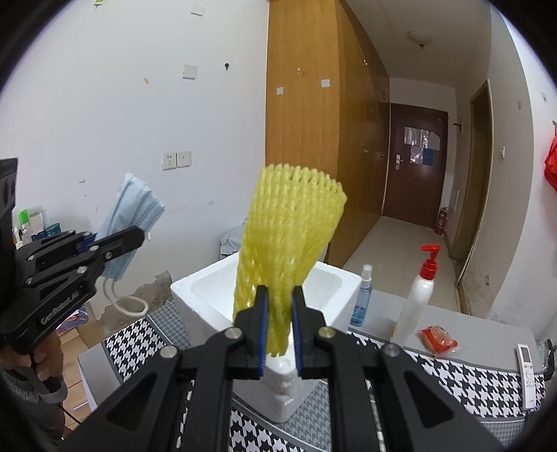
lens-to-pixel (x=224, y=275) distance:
281mm
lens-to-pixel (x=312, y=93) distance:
1167mm
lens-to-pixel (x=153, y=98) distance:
751mm
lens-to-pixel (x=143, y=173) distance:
858mm
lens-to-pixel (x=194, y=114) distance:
976mm
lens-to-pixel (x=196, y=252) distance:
1263mm
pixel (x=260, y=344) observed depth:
74mm
